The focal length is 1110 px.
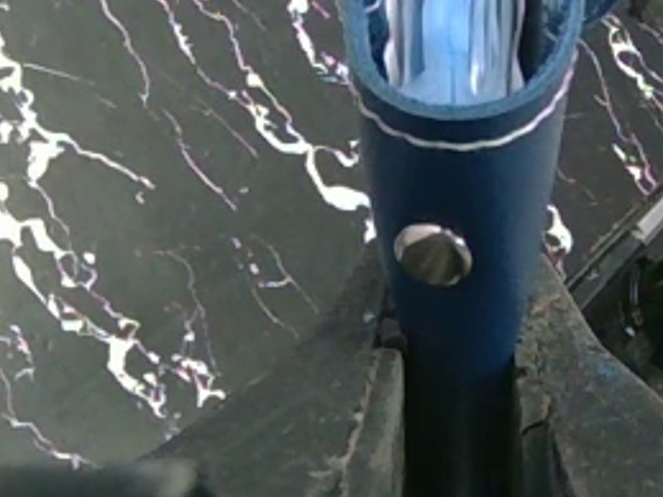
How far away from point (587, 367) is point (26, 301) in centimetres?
37.1

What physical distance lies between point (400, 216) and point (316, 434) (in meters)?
0.022

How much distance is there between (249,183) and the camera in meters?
0.510

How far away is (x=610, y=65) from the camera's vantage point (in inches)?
26.84

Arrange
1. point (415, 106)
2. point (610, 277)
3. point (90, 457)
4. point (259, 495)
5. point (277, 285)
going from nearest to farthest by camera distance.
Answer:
point (259, 495) → point (415, 106) → point (90, 457) → point (277, 285) → point (610, 277)

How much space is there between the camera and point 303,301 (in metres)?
0.506

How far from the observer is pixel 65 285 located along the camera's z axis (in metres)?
0.450

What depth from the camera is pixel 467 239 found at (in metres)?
0.095

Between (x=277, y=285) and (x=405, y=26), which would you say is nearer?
(x=405, y=26)

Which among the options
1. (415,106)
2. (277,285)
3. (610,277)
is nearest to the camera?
(415,106)

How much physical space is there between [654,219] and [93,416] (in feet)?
1.167

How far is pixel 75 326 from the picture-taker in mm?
447

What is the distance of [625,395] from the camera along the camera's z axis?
82 millimetres

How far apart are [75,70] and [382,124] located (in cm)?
41.1

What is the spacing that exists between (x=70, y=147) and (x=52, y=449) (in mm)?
121

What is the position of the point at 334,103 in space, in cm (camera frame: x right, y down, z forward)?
(0.3, -7.2, 54.9)

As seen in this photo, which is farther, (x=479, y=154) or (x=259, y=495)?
(x=479, y=154)

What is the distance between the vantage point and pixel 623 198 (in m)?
0.650

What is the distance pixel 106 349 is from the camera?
45.1 centimetres

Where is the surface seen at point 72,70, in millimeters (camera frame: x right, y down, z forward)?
(-108, -76, 480)

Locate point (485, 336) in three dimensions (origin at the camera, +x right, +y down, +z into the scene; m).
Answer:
(0.014, 0.008, 0.103)
